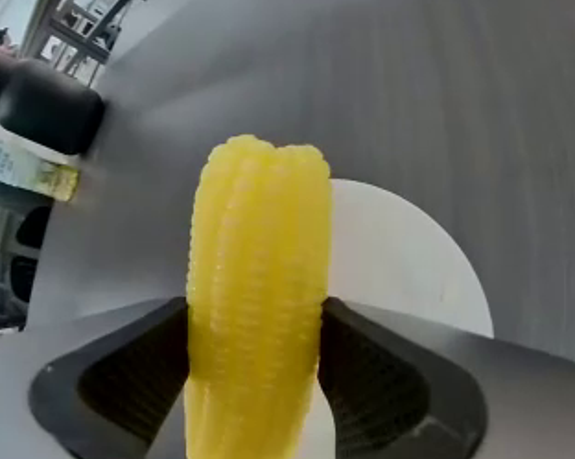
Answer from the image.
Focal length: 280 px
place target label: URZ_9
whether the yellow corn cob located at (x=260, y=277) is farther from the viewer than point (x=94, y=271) Nope.
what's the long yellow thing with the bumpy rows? a corn cob
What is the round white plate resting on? The plate is on the dark grey tabletop.
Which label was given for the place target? The place target label is URZ_9.
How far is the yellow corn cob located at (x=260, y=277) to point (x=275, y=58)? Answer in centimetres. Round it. 20 cm.
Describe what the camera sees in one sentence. A gripper with two black fingers holds a yellow corn cob above a round white plate on a dark grey table.
